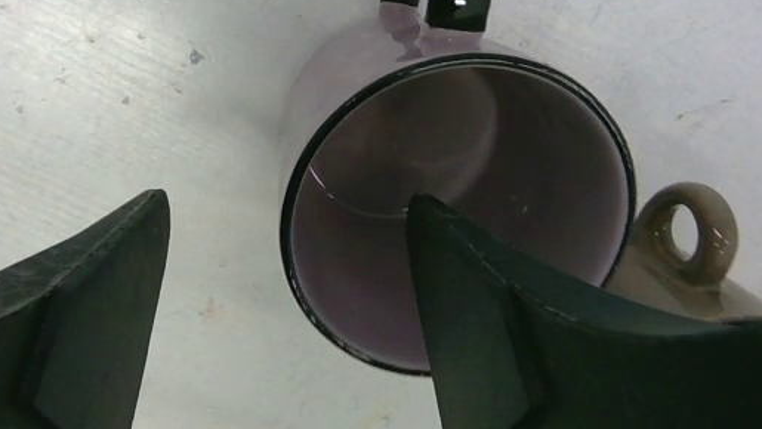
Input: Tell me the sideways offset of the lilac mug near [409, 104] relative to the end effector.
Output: 1.7 in to the right
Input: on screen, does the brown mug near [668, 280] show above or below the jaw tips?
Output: Below
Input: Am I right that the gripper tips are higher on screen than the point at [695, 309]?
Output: Yes
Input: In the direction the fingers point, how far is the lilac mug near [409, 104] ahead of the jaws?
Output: Around 2.6 in
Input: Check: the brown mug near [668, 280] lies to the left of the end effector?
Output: No
